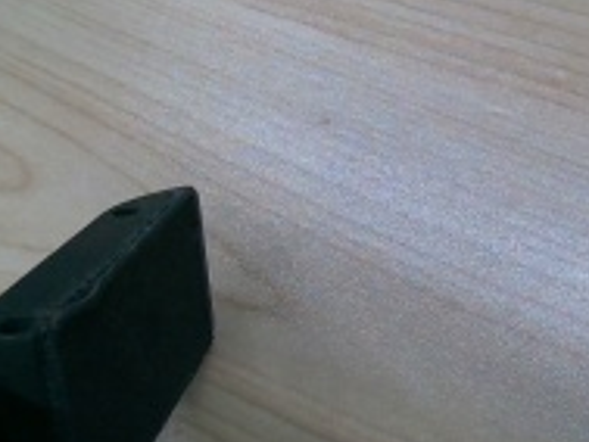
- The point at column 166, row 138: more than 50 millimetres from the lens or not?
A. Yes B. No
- A
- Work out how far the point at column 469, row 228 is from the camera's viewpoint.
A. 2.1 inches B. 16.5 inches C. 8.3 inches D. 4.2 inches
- D
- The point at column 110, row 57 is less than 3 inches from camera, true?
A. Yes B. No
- B
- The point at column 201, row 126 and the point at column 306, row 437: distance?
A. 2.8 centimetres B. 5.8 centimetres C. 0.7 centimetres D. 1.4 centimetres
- B
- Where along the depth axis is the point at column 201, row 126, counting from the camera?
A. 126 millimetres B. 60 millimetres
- A
